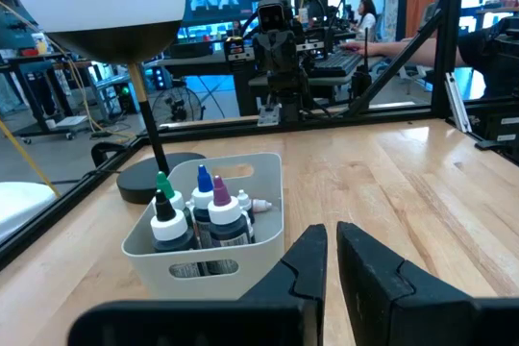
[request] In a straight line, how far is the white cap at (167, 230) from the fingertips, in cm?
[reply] Approx. 19.0 centimetres.
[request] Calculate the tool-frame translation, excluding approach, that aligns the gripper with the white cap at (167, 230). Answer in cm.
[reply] Left 11.9 centimetres, down 7.4 centimetres.
